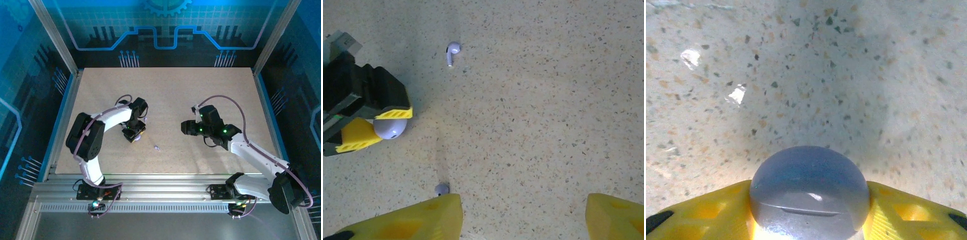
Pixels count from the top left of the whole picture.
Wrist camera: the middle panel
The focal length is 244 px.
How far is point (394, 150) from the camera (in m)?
0.33
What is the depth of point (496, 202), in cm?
24.9
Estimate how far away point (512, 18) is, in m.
0.30
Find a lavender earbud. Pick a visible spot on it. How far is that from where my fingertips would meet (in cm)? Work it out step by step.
Where the fingertips would meet: pixel (523, 205), depth ≈ 9.3 cm
Lavender earbud: pixel (452, 52), depth ≈ 32.1 cm
Forward = object depth − fingertip depth = 32.1 − 9.3 = 22.8 cm
Right of the fingertips ≈ -9.0 cm
Down from the fingertips ≈ -11.9 cm
Distance = √(forward² + right² + down²) = √(22.8² + (-9.0)² + (-11.9)²) = 27.2 cm
